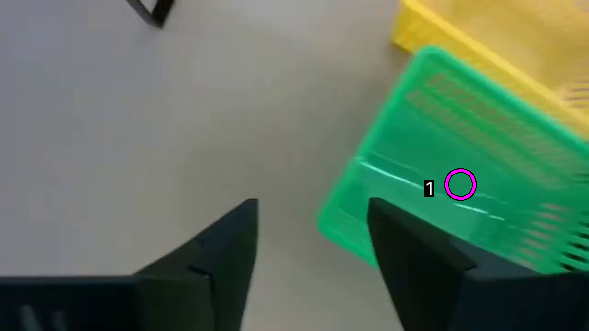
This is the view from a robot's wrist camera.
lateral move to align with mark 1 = Right: 4 inches
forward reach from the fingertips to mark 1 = 4 inches
